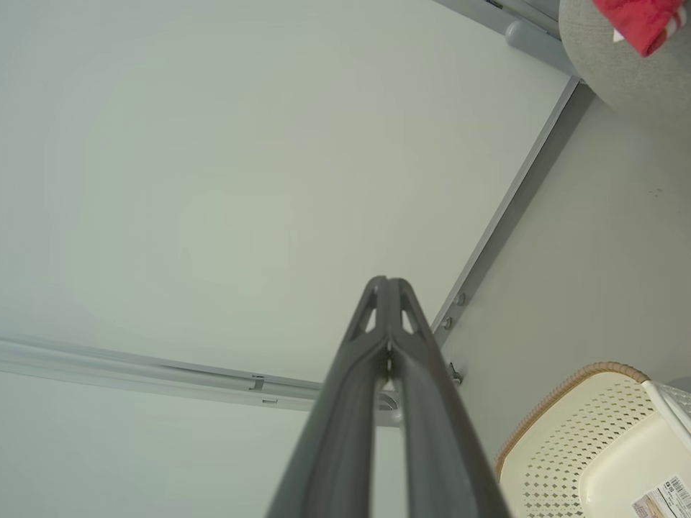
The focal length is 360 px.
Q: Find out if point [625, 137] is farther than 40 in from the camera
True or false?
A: False.
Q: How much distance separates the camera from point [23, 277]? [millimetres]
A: 823
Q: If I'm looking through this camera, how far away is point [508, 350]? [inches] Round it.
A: 29
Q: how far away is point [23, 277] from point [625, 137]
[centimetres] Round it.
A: 125
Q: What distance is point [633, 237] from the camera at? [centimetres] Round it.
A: 50
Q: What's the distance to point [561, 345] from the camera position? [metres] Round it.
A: 0.60
